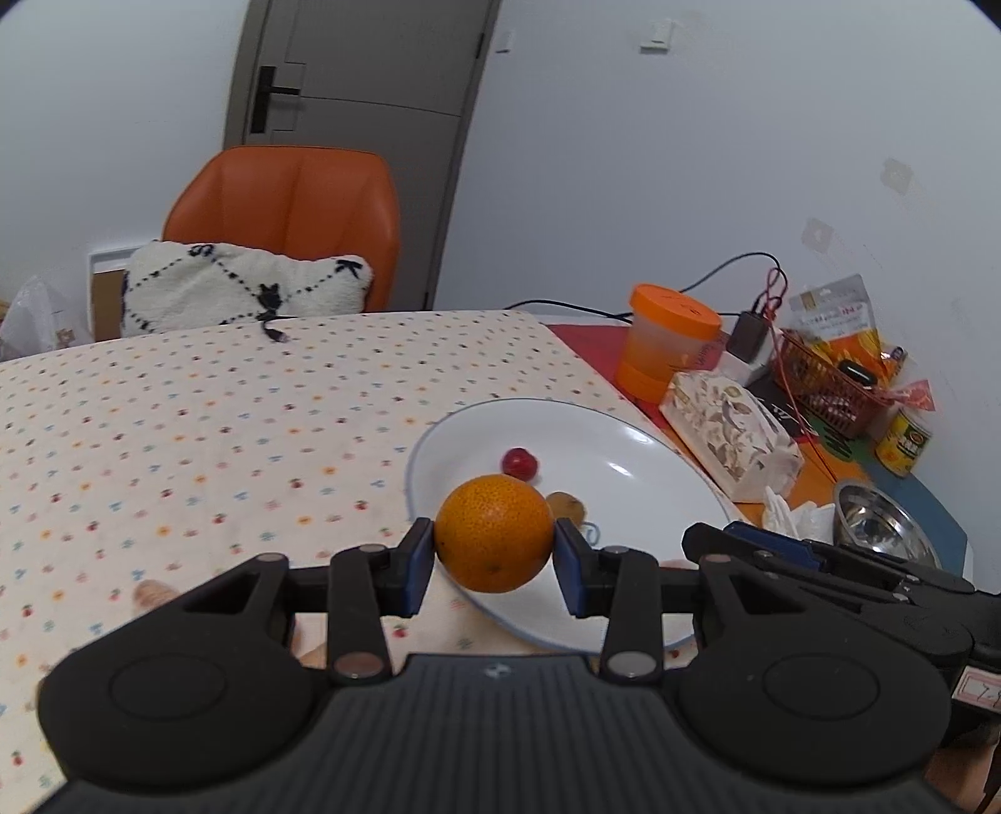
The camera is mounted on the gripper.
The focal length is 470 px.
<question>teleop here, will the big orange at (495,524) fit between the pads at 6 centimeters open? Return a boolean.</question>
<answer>true</answer>
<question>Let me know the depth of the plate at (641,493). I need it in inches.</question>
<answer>I'd say 12.6 inches.</answer>
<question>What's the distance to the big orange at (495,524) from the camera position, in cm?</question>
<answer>13.6 centimeters.</answer>
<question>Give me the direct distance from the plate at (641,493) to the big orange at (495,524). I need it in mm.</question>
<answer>Estimated: 213 millimeters.</answer>
